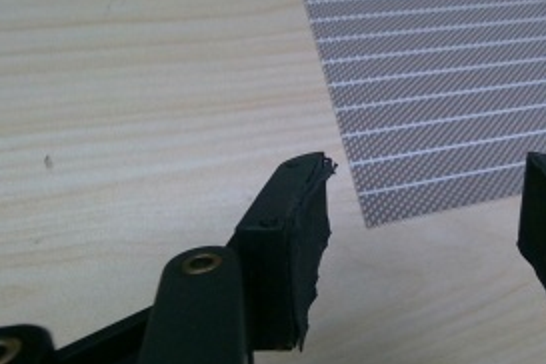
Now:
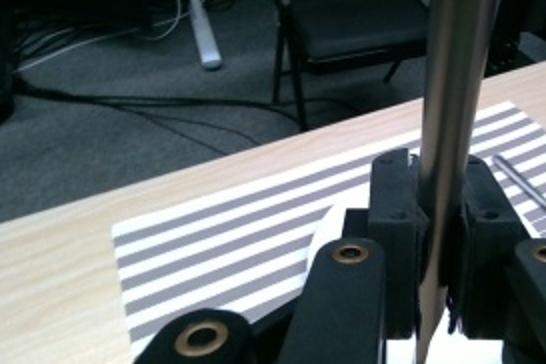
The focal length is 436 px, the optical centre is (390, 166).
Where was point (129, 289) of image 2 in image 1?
out of view
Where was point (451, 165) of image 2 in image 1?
moved
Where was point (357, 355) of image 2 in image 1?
on the gripper
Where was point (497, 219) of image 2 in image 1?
on the gripper
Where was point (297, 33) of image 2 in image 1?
out of view
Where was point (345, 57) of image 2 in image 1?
out of view
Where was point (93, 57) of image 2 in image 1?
out of view
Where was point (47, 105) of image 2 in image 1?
out of view
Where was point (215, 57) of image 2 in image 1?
out of view
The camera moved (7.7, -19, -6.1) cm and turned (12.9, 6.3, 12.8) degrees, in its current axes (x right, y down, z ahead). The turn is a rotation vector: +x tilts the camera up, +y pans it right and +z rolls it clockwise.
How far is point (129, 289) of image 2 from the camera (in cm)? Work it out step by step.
In image 1: out of view, so can't triangulate
Depth by eye ≈ 33.8 cm
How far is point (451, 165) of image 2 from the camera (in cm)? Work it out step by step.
In image 1: it moved, so can't triangulate
Depth by eye ≈ 7.8 cm
